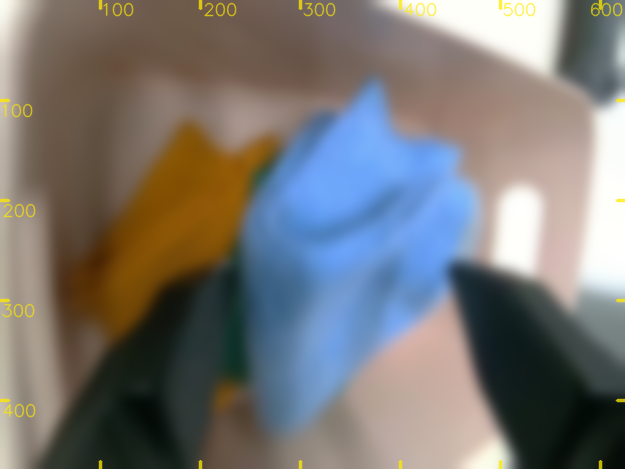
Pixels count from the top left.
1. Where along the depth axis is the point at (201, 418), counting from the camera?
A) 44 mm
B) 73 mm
B
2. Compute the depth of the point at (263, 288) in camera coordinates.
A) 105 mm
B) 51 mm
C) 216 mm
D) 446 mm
A
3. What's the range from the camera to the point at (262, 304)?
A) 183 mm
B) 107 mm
B
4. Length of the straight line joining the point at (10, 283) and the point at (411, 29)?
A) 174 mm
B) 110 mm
B
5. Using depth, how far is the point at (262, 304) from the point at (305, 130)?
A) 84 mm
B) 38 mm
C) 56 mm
C
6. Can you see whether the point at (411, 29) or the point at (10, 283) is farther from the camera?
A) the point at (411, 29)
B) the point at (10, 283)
A
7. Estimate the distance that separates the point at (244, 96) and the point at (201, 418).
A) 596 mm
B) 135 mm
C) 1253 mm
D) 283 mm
B
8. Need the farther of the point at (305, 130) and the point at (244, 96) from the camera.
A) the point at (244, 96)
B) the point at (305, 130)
A
